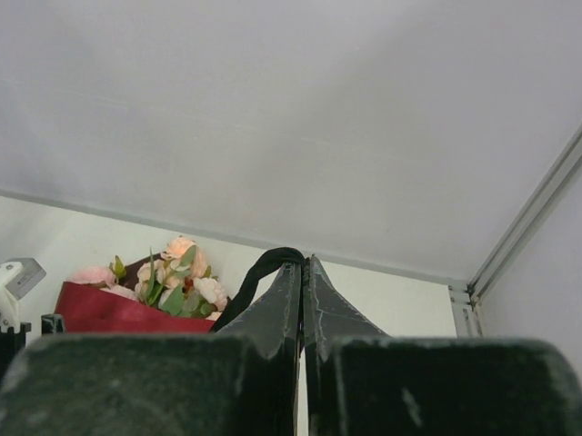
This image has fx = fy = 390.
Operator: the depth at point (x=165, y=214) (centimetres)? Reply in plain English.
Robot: Along the camera's viewing axis, point (x=165, y=214) is 79.1 cm out.
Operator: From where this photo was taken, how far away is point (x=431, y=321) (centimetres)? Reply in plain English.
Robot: Point (x=431, y=321) sits 68.9 cm from the camera.
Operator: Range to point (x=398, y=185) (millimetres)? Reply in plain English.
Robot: In camera coordinates, point (x=398, y=185) has a depth of 665 mm.
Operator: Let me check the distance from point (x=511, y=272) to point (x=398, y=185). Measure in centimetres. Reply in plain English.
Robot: Taking depth into account, point (x=511, y=272) and point (x=398, y=185) are 26.5 cm apart.
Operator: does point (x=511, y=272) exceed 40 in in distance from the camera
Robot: No.
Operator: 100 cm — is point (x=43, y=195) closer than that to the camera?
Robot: Yes.
